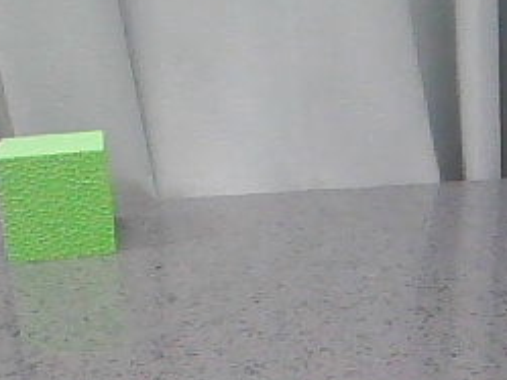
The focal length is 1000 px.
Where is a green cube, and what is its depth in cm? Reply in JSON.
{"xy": [53, 175], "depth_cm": 54.7}
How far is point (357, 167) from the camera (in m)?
0.688
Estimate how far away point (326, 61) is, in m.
0.663
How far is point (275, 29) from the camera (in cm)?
65.8
